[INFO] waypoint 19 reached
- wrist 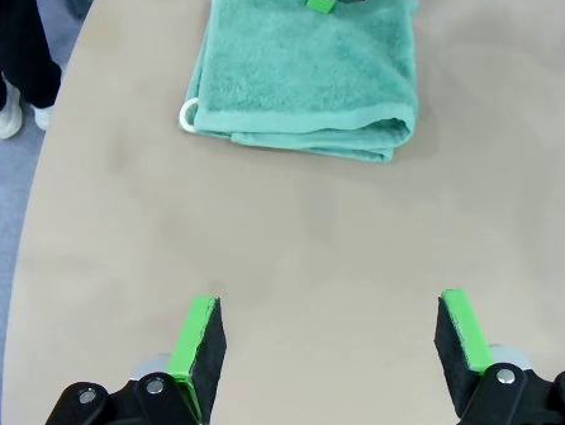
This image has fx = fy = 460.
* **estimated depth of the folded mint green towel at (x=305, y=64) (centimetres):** 38.7
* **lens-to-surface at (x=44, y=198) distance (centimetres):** 37.8
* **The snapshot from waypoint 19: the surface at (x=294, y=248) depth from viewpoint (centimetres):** 36.8
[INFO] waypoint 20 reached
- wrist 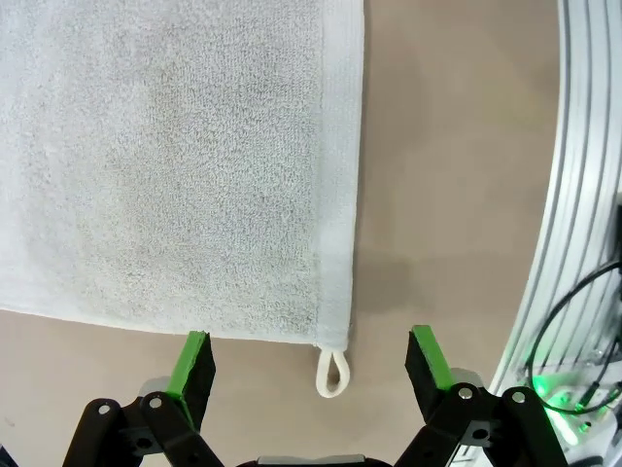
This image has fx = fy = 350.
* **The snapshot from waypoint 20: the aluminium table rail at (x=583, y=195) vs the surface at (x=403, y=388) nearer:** surface at (x=403, y=388)
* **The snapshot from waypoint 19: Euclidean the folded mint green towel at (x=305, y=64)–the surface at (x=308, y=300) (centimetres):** 20.0
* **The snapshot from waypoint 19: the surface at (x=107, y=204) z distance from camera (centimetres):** 37.6
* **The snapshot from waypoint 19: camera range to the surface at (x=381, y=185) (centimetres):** 38.0
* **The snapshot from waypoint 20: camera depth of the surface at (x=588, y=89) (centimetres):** 24.2
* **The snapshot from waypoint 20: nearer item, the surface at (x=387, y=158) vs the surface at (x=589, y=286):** surface at (x=387, y=158)
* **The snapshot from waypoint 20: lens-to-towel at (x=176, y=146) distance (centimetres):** 15.5
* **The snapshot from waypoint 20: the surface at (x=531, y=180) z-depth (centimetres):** 14.9
